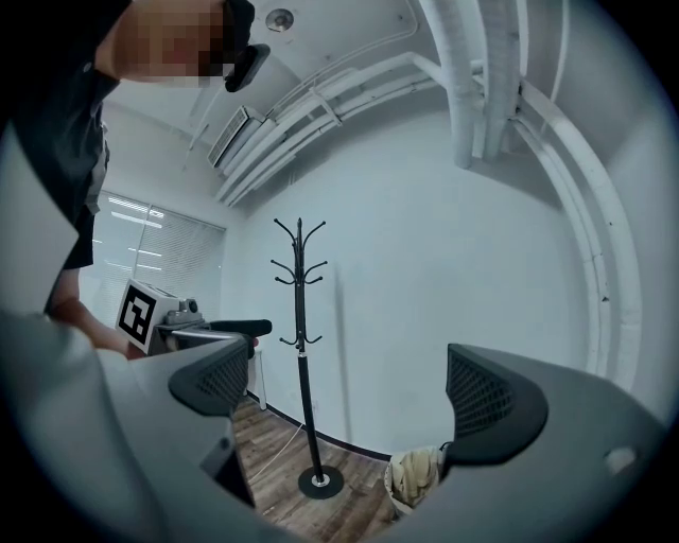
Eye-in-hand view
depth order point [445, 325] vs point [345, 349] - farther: Point [345, 349].
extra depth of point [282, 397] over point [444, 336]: 21.3 in.
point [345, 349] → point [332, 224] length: 38.1 in.
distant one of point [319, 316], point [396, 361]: Point [319, 316].
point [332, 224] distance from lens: 51.3 in.
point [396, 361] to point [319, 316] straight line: 25.0 in.
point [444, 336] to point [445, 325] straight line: 2.5 in.
